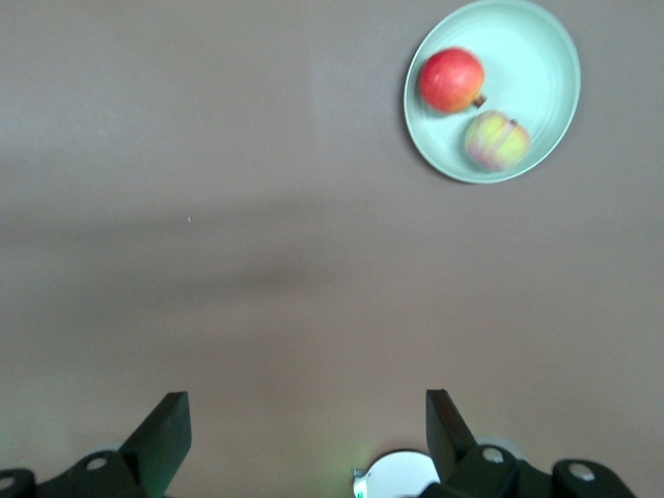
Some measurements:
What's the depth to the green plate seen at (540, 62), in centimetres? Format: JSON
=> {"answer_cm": 51.7}
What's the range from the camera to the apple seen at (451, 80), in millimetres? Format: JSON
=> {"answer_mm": 473}
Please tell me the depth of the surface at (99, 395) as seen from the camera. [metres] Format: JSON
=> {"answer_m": 0.698}
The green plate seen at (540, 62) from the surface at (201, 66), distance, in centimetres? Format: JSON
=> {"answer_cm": 44.9}
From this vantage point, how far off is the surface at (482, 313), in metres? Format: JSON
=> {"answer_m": 0.622}
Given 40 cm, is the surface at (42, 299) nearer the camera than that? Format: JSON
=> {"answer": false}
